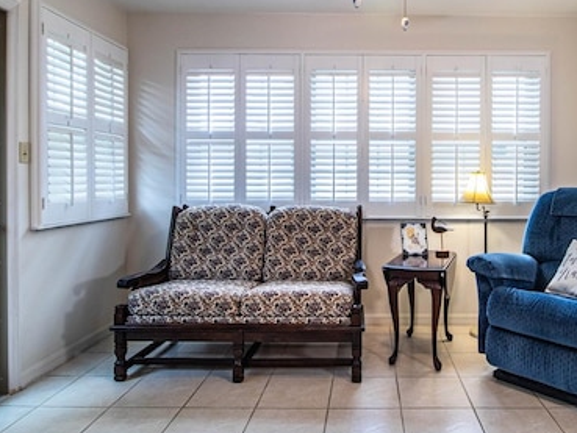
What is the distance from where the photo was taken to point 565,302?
7.16ft

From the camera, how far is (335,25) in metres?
3.50

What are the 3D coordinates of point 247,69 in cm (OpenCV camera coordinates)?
(-30, -118, 364)

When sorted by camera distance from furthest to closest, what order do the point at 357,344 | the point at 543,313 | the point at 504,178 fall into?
the point at 504,178 > the point at 357,344 > the point at 543,313

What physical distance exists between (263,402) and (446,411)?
0.97m

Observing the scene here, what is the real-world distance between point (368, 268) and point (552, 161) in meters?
1.72

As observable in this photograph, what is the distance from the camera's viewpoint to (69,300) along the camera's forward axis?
3281mm

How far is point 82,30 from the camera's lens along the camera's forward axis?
3228 millimetres

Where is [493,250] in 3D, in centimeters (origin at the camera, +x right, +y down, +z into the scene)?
(163, 28, 338)

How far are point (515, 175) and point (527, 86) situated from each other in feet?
2.37

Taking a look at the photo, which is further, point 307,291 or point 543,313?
point 307,291

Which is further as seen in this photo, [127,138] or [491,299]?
[127,138]

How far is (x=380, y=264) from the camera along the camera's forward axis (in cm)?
356

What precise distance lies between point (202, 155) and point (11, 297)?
1.56 metres

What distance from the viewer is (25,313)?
2905 mm

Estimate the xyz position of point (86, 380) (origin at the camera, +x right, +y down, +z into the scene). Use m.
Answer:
(-1.15, 0.96, 2.97)

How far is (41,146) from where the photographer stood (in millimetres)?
2911

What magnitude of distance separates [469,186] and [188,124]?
225 centimetres

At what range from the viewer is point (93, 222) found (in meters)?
3.43

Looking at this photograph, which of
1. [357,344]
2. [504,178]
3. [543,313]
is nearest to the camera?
[543,313]

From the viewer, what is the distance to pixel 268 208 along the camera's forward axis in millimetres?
3670

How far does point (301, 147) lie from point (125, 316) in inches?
66.5
